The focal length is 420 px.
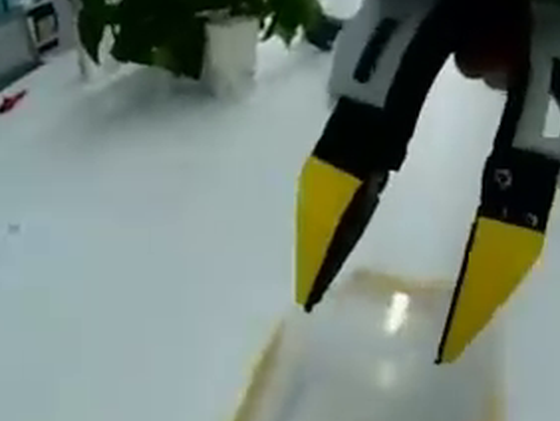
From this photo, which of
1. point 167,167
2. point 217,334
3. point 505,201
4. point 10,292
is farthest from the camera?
point 167,167

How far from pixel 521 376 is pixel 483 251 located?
17.9 centimetres

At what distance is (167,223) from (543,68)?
0.336m

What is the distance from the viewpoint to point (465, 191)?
0.393 m

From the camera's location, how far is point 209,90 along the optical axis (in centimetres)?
61.3

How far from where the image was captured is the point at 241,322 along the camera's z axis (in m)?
0.290

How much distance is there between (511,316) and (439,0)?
239mm

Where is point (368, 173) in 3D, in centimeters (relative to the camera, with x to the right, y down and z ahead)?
(2.9, -1.2, 13.6)

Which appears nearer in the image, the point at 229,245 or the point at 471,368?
the point at 471,368

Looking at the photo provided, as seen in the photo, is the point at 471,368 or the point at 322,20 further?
the point at 322,20

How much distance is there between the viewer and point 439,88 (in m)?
0.608

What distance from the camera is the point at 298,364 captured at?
0.260m

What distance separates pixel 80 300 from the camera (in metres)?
0.317

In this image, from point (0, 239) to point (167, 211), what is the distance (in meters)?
0.207

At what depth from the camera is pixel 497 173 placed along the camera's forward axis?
11.5cm

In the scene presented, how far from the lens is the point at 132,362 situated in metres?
0.269

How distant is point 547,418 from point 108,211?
0.421 metres

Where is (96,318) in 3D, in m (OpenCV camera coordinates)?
(-0.147, 0.080, 0.302)

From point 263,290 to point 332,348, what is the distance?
72mm

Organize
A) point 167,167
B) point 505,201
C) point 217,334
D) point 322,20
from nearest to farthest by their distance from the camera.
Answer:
point 505,201 → point 217,334 → point 167,167 → point 322,20

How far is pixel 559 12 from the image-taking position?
0.108 meters

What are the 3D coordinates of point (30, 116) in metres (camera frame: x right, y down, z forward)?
(-0.467, -0.182, 0.671)
